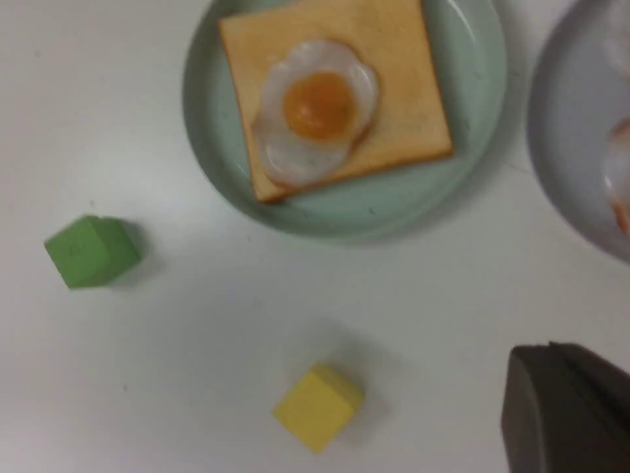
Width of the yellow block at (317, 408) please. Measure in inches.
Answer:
1.7
